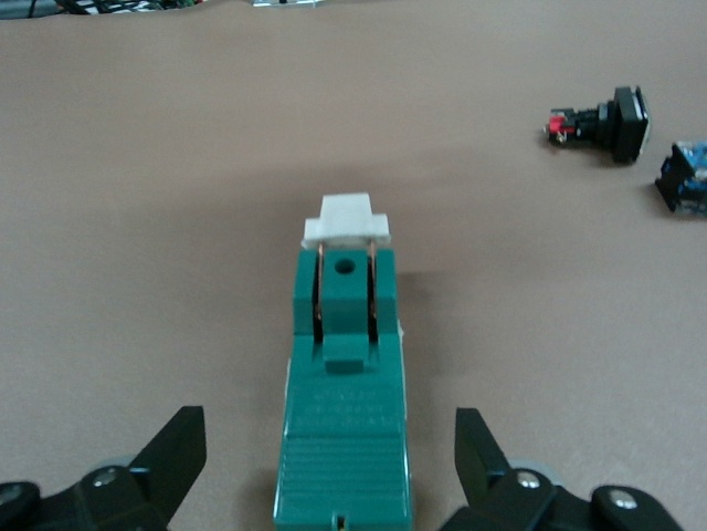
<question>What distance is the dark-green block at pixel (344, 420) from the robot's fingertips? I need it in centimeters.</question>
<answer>2.0 centimeters.</answer>
